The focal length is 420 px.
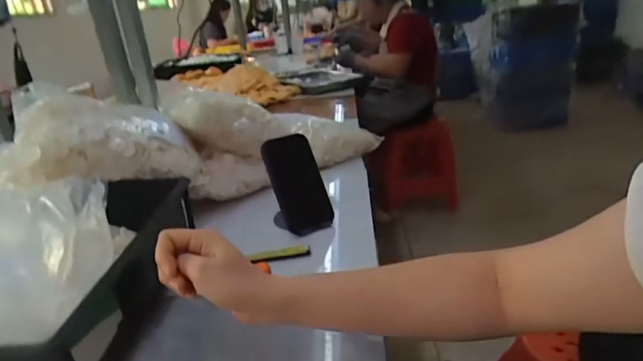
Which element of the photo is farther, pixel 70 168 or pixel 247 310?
pixel 70 168

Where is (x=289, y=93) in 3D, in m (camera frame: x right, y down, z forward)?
(-0.138, -0.375, 1.831)

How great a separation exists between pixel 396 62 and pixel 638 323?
5.981ft

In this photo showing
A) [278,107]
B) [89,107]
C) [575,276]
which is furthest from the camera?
[278,107]

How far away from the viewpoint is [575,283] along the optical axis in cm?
32.3

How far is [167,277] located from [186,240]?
0.036 meters

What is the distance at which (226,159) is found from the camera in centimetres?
78.9

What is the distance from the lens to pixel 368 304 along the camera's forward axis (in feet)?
1.293

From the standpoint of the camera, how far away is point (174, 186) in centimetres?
63.6

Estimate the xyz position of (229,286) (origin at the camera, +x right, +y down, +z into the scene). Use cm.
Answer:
(-8.0, 9.2, 36.8)

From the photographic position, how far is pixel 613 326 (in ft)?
1.035

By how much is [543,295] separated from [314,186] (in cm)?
39.1

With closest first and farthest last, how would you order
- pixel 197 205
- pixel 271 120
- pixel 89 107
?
pixel 89 107
pixel 197 205
pixel 271 120

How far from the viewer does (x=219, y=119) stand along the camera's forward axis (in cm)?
71.6

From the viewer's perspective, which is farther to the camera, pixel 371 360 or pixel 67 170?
pixel 67 170

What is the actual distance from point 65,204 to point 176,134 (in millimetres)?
313

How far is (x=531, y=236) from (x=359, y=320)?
2.465m

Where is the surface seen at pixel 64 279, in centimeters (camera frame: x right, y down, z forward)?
(-25.5, 9.9, 42.0)

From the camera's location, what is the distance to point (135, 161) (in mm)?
632

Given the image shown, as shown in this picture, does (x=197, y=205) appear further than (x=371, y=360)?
Yes

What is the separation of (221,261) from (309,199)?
11.84 inches

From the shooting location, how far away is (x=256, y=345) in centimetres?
45.6

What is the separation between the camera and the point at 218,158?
78.5 centimetres
